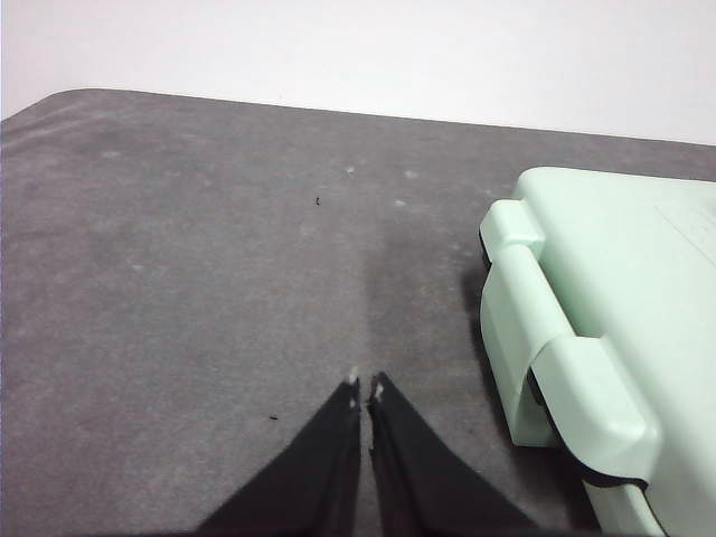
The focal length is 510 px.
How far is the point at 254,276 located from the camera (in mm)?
352

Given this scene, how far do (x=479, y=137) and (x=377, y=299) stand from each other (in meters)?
0.390

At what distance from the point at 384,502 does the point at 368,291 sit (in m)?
0.253

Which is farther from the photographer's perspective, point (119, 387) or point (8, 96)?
point (8, 96)

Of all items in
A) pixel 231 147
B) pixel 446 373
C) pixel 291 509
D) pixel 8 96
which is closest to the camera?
pixel 291 509

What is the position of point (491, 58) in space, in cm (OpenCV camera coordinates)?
(16.2, -27.3, 66.1)

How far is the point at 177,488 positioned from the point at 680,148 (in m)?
0.741

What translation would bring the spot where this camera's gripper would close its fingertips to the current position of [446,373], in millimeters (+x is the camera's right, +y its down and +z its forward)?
(46, 31, 171)

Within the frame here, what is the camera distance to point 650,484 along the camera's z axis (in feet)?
0.563

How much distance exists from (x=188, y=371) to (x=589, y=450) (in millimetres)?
200

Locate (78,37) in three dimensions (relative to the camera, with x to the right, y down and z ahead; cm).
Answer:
(-35.5, -28.6, 62.8)

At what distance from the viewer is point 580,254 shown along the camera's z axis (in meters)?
0.249

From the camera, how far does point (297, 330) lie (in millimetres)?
311

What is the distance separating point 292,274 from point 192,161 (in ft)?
0.712

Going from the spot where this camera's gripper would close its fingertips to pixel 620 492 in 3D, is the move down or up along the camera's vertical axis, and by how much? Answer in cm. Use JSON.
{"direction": "down", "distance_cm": 5.0}

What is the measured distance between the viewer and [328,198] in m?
0.466

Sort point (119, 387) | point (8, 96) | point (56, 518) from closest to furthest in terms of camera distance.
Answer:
point (56, 518)
point (119, 387)
point (8, 96)

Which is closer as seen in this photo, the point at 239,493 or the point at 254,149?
the point at 239,493

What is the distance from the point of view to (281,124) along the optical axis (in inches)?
24.48

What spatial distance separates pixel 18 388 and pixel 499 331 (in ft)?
0.799

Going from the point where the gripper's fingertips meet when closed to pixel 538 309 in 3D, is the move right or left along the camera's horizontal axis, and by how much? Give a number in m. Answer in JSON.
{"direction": "right", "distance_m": 0.077}

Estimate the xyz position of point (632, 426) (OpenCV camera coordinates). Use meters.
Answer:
(0.089, 0.053, 0.170)

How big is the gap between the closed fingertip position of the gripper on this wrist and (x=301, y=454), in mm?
41

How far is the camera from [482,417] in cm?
26.8

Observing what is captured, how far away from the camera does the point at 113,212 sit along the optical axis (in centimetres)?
40.6

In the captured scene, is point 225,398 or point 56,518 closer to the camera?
point 56,518

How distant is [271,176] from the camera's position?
0.494 m
